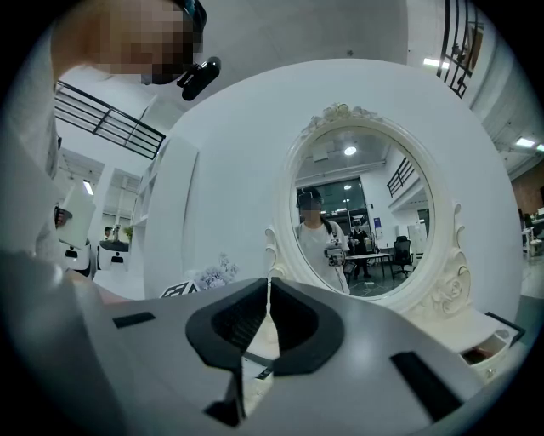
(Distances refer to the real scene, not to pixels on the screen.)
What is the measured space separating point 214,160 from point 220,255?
2.126 ft

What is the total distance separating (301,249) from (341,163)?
339 millimetres

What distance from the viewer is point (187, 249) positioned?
703 mm

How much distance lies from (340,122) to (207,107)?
172.2cm

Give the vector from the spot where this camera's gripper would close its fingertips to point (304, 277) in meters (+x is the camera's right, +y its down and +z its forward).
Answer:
(0.094, 0.118, 0.223)

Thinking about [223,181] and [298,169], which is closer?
[298,169]

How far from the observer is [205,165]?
0.812m

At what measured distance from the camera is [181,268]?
2.331 feet

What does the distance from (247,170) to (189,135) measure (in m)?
1.288

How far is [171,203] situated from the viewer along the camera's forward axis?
0.714 meters

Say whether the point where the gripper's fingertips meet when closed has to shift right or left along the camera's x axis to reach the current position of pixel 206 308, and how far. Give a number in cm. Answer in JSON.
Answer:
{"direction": "left", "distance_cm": 2.6}

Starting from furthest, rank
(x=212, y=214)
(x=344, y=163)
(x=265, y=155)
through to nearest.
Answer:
(x=212, y=214), (x=265, y=155), (x=344, y=163)

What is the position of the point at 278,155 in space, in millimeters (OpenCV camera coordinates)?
(23, -259, 524)

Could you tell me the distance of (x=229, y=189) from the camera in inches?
24.56

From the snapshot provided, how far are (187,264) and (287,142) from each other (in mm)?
872

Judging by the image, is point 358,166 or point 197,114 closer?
point 358,166

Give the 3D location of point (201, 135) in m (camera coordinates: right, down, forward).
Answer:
(-0.674, -0.752, 1.010)

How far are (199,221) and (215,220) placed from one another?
154 millimetres

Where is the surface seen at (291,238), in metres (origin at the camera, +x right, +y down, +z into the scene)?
(0.057, 0.068, 0.379)

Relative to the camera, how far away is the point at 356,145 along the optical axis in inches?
15.63

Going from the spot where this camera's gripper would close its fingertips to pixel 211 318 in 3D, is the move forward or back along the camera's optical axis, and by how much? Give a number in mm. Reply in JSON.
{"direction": "back", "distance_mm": 62}

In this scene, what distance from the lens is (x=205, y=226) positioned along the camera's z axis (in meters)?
0.655

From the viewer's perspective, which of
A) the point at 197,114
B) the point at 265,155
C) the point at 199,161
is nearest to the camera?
the point at 265,155

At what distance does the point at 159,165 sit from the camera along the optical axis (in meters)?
0.669

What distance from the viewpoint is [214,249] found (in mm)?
583

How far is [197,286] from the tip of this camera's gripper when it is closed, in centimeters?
30.4

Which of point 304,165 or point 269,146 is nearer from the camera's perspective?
point 304,165
